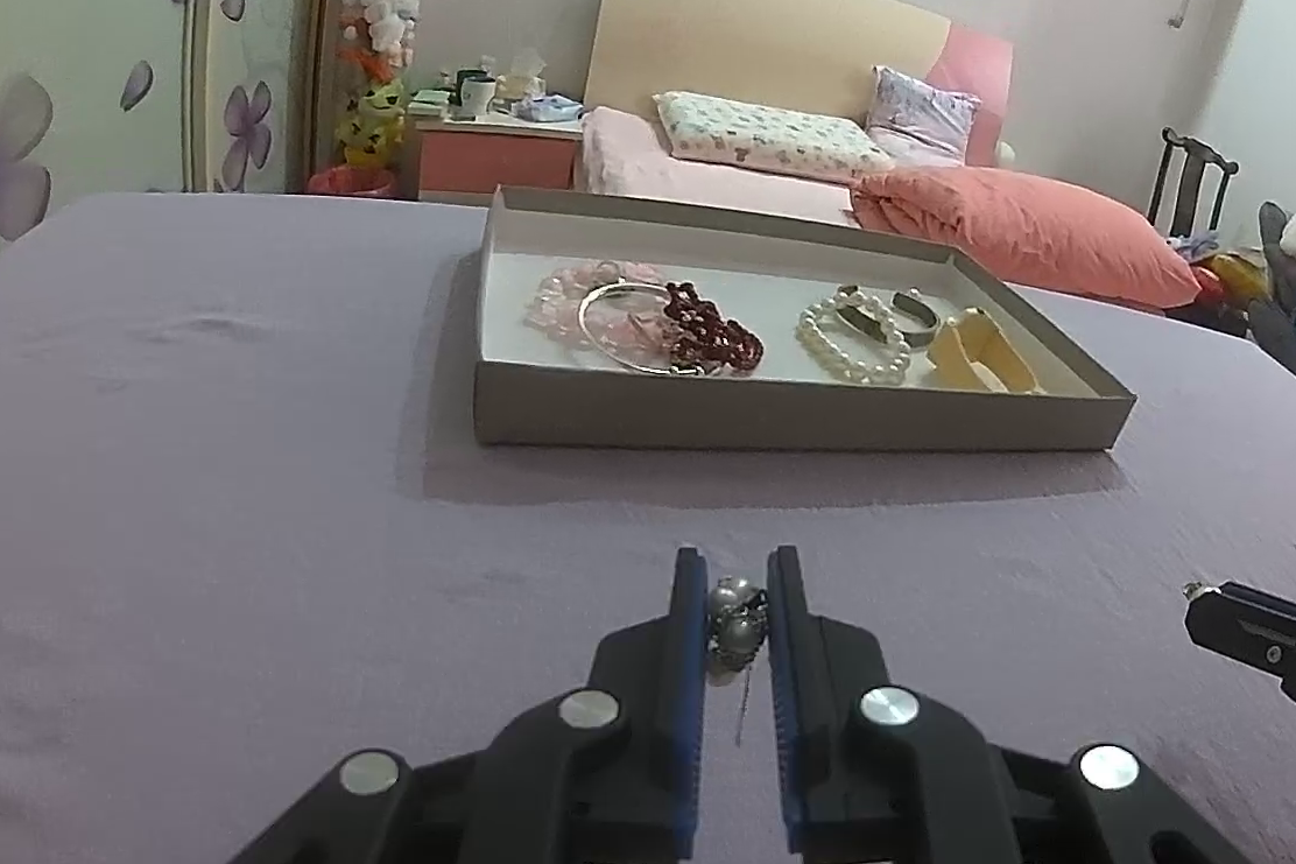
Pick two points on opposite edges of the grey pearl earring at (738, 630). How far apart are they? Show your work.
Real size ~ 1.7 cm
Opposite edges: (738, 578), (738, 674)
Size in the image = 674 - 578 = 96 px
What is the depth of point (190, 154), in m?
1.124
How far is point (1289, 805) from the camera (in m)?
0.172
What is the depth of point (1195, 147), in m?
2.291
